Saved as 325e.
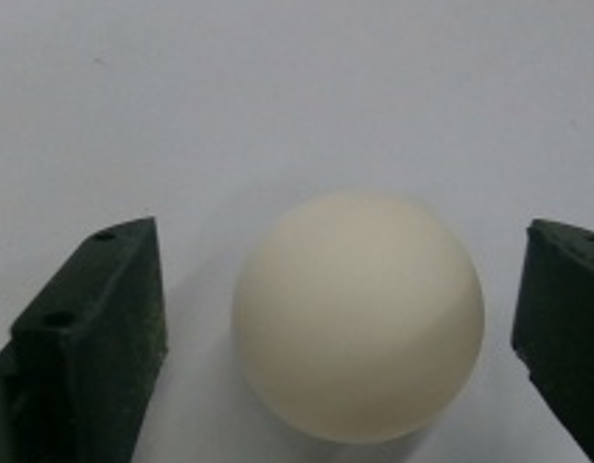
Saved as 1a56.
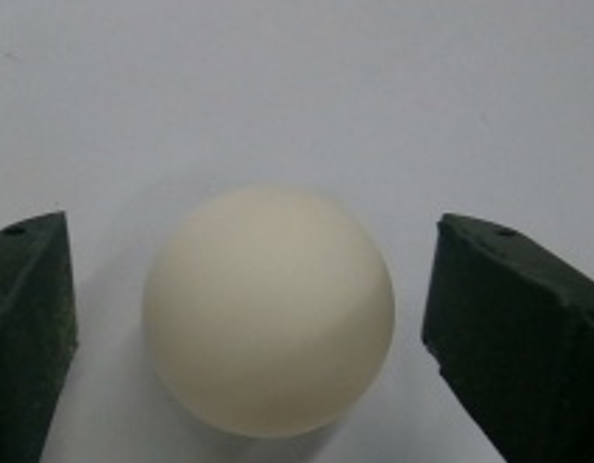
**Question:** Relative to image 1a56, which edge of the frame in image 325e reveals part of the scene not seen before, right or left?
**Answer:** left

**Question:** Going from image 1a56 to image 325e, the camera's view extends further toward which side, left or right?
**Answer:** left

